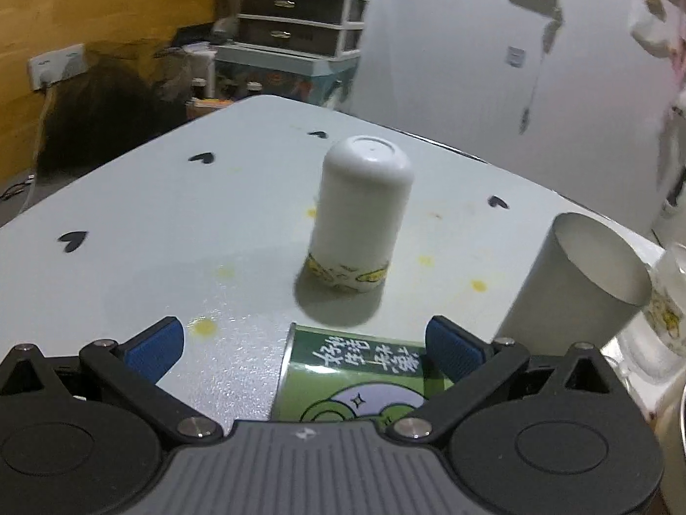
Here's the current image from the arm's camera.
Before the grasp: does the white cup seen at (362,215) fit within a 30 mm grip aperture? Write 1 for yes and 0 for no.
0

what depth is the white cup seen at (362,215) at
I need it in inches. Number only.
9.3

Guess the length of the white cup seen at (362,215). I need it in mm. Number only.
110

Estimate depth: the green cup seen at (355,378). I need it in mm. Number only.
135

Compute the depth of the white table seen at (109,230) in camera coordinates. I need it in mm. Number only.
298

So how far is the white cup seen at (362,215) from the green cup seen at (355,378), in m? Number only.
0.123

